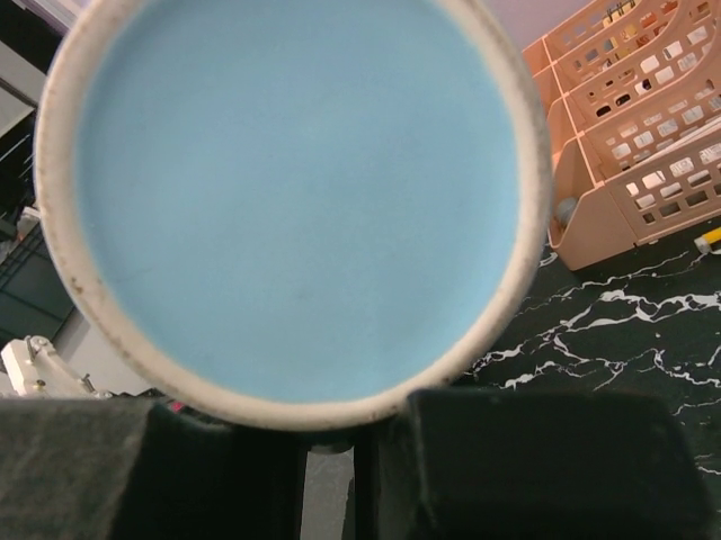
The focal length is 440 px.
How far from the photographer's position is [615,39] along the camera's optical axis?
0.526 metres

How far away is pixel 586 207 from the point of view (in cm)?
39.1

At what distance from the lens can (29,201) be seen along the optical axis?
7.967 feet

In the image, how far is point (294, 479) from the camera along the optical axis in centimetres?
7.6

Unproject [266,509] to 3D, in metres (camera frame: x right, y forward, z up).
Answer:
(-0.014, 0.063, -0.034)

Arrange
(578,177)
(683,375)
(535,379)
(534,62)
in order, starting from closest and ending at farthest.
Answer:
(683,375), (535,379), (578,177), (534,62)

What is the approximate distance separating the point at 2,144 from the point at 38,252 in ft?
2.996

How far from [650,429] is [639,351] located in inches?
15.57

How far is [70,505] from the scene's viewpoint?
0.093ft

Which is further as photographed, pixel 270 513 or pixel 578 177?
pixel 578 177

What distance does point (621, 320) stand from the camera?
0.389 metres

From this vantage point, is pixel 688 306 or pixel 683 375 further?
pixel 688 306

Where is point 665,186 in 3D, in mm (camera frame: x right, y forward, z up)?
(256, 369, 74)

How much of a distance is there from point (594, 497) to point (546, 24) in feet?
2.341

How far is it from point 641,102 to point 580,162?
2.80 inches

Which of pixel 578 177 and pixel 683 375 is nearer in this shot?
pixel 683 375

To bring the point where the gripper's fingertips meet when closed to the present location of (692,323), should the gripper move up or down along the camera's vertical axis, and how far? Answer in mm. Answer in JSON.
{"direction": "down", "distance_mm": 22}

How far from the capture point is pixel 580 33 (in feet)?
1.863

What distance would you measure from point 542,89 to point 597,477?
0.603 metres

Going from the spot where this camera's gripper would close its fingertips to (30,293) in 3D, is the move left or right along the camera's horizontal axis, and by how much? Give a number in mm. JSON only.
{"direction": "left", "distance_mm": 1448}

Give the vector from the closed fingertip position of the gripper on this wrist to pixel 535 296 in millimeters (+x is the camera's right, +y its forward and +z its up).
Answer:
(193, 319, -7)

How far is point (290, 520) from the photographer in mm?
74

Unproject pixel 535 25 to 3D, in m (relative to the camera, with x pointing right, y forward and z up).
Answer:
(0.240, 0.603, 0.342)

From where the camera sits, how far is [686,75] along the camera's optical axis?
0.375 metres

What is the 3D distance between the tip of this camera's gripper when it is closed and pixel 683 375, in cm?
31.7

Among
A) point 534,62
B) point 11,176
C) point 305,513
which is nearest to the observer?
point 305,513

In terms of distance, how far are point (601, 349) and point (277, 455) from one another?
0.398 metres
